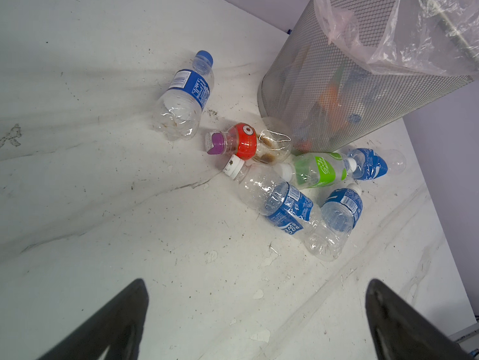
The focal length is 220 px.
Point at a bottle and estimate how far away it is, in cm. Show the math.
Location: (180, 105)
Edges: (168, 88), (205, 102)
Size in the image = sqrt((205 - 168)^2 + (102 - 88)^2) = 40 px
Actual size: about 5.3 cm
Depth = focal length * actual size / size in the image = 220 * 5.3 / 40 = 29.1 cm
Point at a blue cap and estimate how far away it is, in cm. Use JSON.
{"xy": [203, 53], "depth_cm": 35.8}
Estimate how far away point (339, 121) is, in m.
0.340
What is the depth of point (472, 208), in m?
0.635
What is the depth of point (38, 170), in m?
0.240
